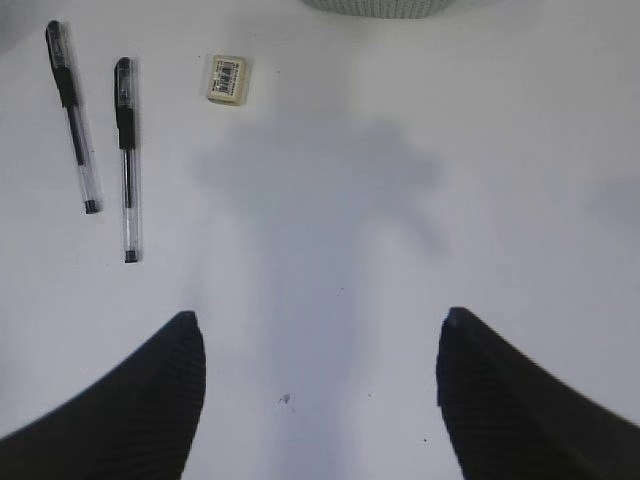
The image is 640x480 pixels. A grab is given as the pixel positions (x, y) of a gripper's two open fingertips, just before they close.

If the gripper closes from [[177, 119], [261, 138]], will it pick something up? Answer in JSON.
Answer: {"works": false, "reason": "misses"}

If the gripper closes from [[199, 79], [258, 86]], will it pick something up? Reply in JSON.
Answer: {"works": true}

